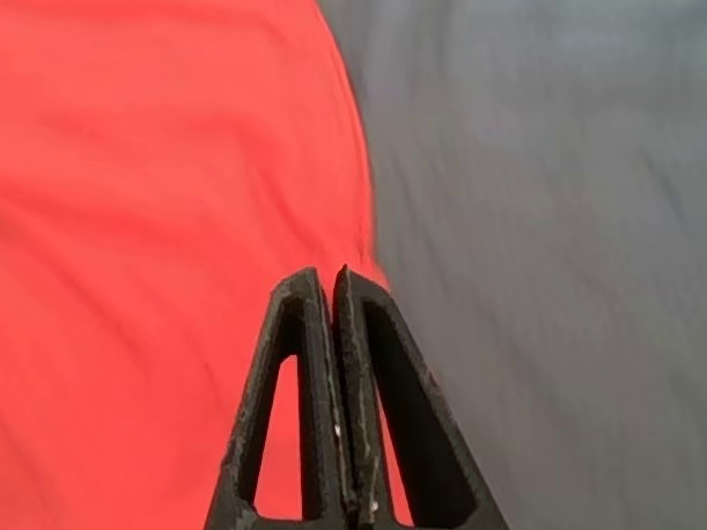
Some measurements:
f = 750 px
Query: How far away does the spot at column 632, row 210 sit from the point where this was shot in centimeters? Format: JSON
Result: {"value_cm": 36.9}
Query: Tell me the distance from the camera to the spot at column 336, row 102. (Unit: centimeters) Format: JSON
Result: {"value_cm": 39.0}
Query: What's nearer the camera in this picture, the sheet at column 676, row 306 or the spot at column 532, row 129? Format: JSON
Result: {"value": "sheet at column 676, row 306"}
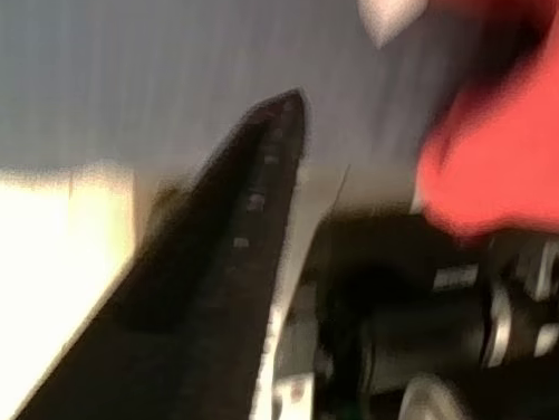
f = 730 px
Query: How far away does the spot at column 307, row 268 sit from the point where this was shot in centimeters? Format: JSON
Result: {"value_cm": 59.3}
Query: Tell me the distance from the camera to the spot at column 324, row 7. (Unit: centimeters) Format: JSON
Result: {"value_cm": 17.4}
Query: What's nearer the camera in this picture, the spot at column 95, row 156 or the spot at column 458, row 188? Format: JSON
Result: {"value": "spot at column 95, row 156"}
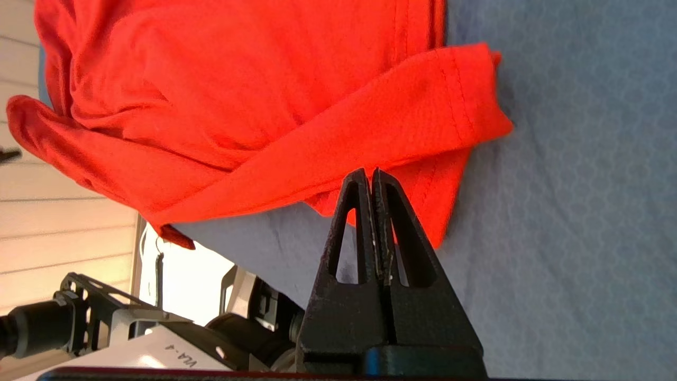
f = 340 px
Query: How far away does the red shirt at column 238, row 95 sit from the point where this was shot in centimeters? Format: JSON
Result: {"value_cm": 26.7}
Query: Tell me the distance from the camera to the spot at column 483, row 81. (Unit: centimeters) Format: JSON
Result: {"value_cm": 14.6}
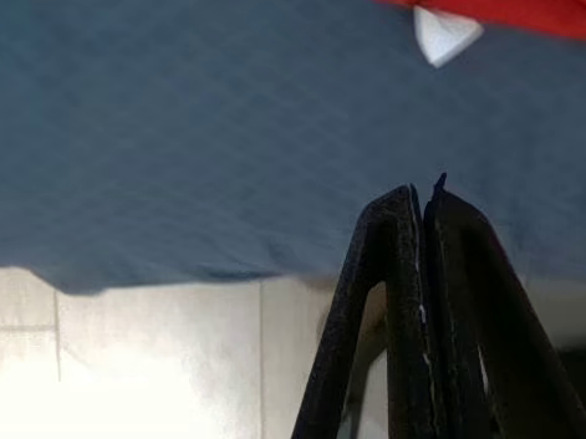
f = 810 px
Query: How far away does the spot at column 411, row 113 sit from the point where this was shot in centimeters? Format: JSON
Result: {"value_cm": 22.4}
Query: Tell me the distance from the camera to the small white tag at column 442, row 37. (Unit: centimeters) Format: JSON
Result: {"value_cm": 20.4}
